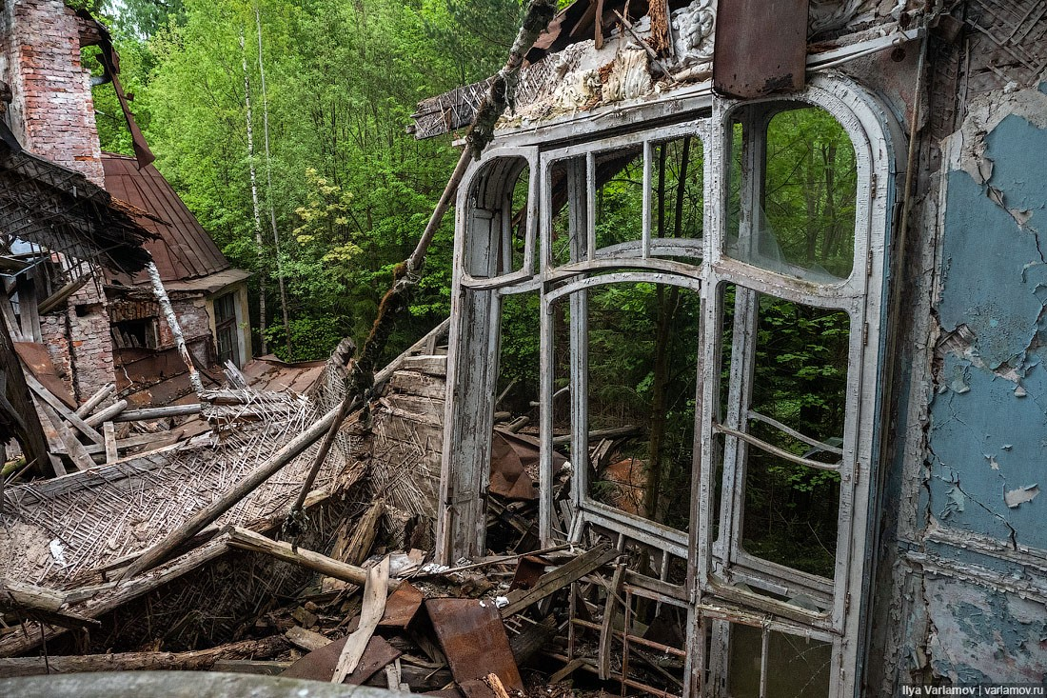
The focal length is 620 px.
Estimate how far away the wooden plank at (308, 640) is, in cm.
451.4
